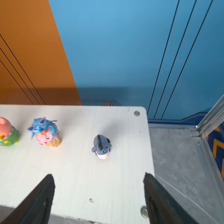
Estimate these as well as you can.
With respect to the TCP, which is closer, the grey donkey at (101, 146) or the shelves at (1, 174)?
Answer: grey donkey
